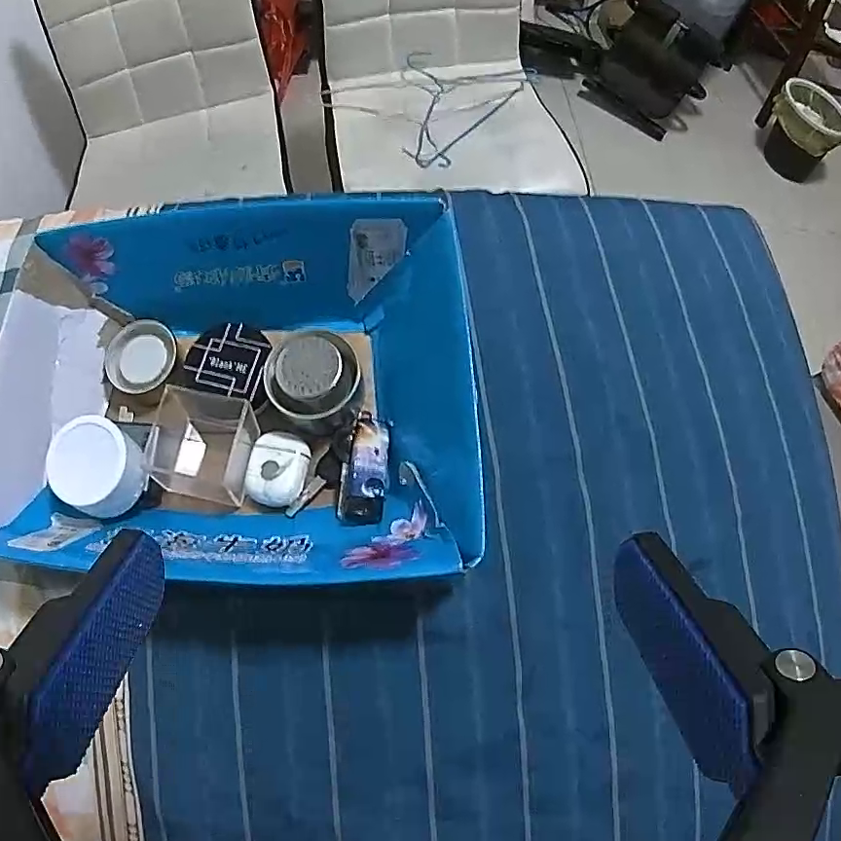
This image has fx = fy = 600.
To crop away whatever lies beyond the white round jar at 91,464, on the side opposite the small dark bottle at 364,470, which edge of the image would you trim, left or right? Answer: left
Does a leftward nudge carry the white lid at 140,356 away from the centre or toward the centre of the image? Answer: away from the centre
From the middle of the image, which direction, left or right, should a sideways sweep go so that it meets the white earbud case at 277,467 on its way to the border? Answer: left
Which direction, as seen by the camera, would carry the small dark bottle at 364,470 toward the white round jar at 91,464 rather than away from it: left or right? Answer: left
